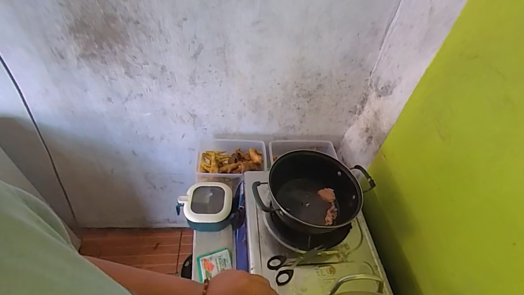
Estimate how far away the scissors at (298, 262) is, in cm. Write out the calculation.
Edges: (277, 284), (322, 245)
Real size parallel to the image plane: about 14.6 cm
Apparent size = sqrt((322 - 277)^2 + (284 - 245)^2) = 60 px
Focal length: about 280 px
Depth = focal length * real size / apparent size = 280 * 14.6 / 60 = 68.1 cm
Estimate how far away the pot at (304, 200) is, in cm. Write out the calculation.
Edges: (251, 185), (375, 185)
Real size parallel to the image plane: about 32.6 cm
Apparent size = 375 - 251 = 124 px
Depth = focal length * real size / apparent size = 280 * 32.6 / 124 = 73.6 cm
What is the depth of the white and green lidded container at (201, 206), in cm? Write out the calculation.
Edges: (175, 206), (232, 205)
Real size parallel to the image plane: about 16.4 cm
Apparent size = sqrt((232 - 175)^2 + (206 - 205)^2) = 57 px
Depth = focal length * real size / apparent size = 280 * 16.4 / 57 = 80.6 cm
